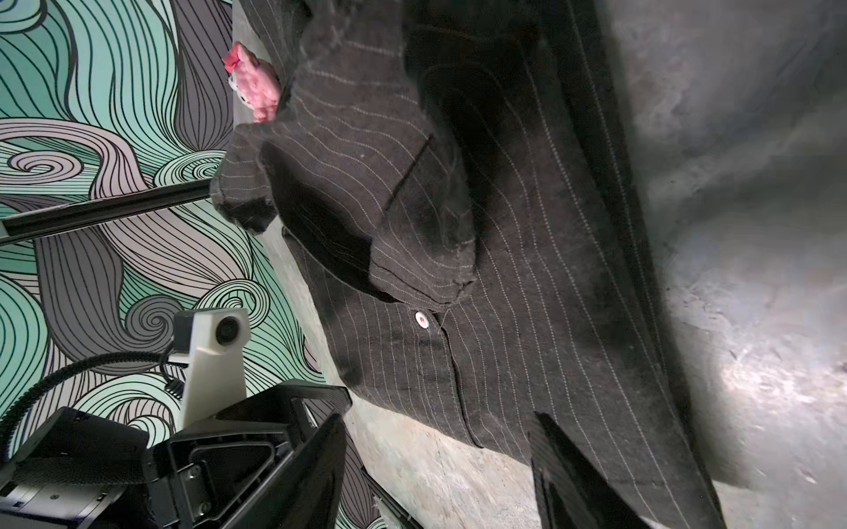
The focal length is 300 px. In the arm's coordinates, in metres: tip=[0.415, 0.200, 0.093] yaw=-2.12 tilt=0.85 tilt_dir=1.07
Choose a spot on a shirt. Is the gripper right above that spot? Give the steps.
Shirt: pixel (492, 311)
Spot straight below the gripper: (538, 334)
Gap right in the image ≈ -0.022 m
Gap up in the image ≈ 0.000 m
Image right, in the arm's axes = (cos(yaw), sin(yaw)) = (cos(-2.12), sin(-2.12)) = (-0.522, -0.853)
Image up, in the arm's axes = (-sin(yaw), cos(yaw)) = (0.853, -0.522)
Move = gap right · image right + gap up · image up = -0.022 · (-0.522, -0.853) + 0.000 · (0.853, -0.522) = (0.011, 0.019) m
New position = tip + move = (0.415, 0.200) + (0.011, 0.019) = (0.426, 0.219) m
Distance to move = √(0.011² + 0.019²) = 0.022 m
Lined up (within 0.02 m)? 0.022 ≥ 0.02, so no
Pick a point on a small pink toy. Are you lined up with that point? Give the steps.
Small pink toy: pixel (254, 83)
Spot straight below the gripper: (538, 334)
Gap right in the image ≈ -0.280 m
Gap up in the image ≈ 0.093 m
Image right, in the arm's axes = (cos(yaw), sin(yaw)) = (cos(-2.12), sin(-2.12)) = (-0.522, -0.853)
Image up, in the arm's axes = (-sin(yaw), cos(yaw)) = (0.853, -0.522)
Move = gap right · image right + gap up · image up = -0.280 · (-0.522, -0.853) + 0.093 · (0.853, -0.522) = (0.225, 0.190) m
New position = tip + move = (0.415, 0.200) + (0.225, 0.190) = (0.640, 0.390) m
Distance to move = √(0.225² + 0.190²) = 0.294 m
Lined up (within 0.02 m)? 0.294 ≥ 0.02, so no
